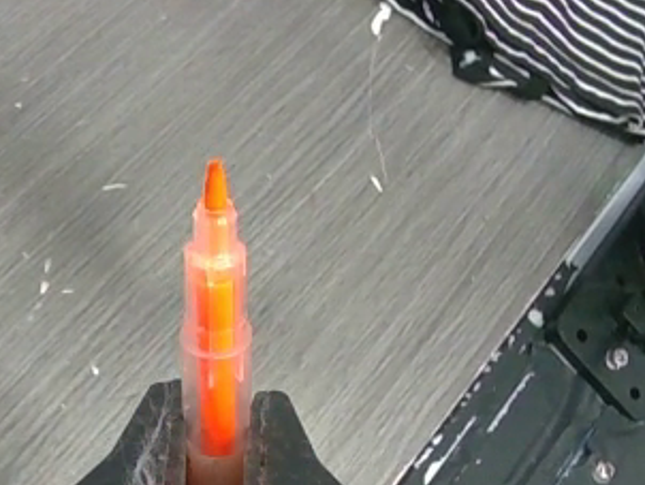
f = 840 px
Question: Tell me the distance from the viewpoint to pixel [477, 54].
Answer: Looks like 43.3 cm.

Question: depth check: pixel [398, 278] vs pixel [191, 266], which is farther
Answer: Pixel [398, 278], it's more distant.

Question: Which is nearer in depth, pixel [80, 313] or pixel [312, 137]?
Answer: The nearer one is pixel [80, 313].

